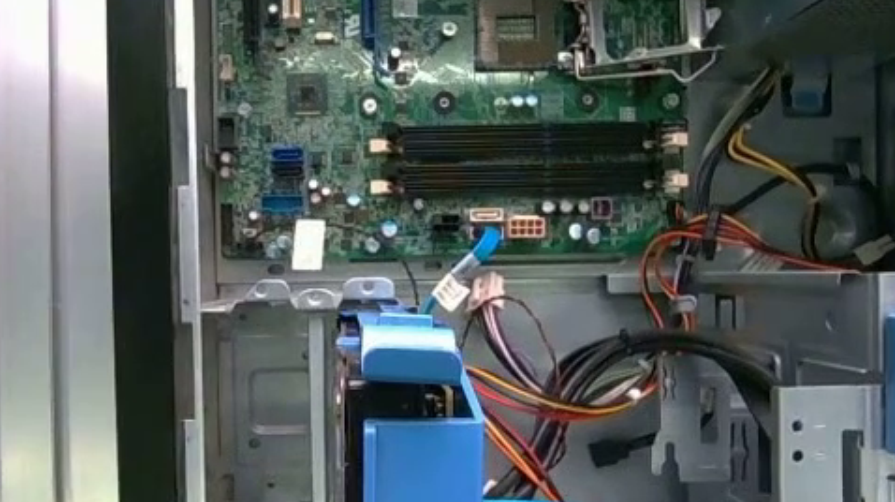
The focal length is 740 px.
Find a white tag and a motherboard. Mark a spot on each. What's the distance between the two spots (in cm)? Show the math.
White tag: pixel (311, 231), depth: about 33.6 cm
Motherboard: pixel (427, 83), depth: about 39.2 cm
Offset in the image plane: about 10.1 cm
Depth offset = 39.2 - 33.6 = 5.6 cm
Straight-line distance = sqrt(offset in the image plane^2 + depth offset^2) = sqrt(10.1^2 + 5.6^2) = 11.5 cm
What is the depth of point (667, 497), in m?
0.407
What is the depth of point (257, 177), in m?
0.393
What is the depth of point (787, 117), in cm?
39.6
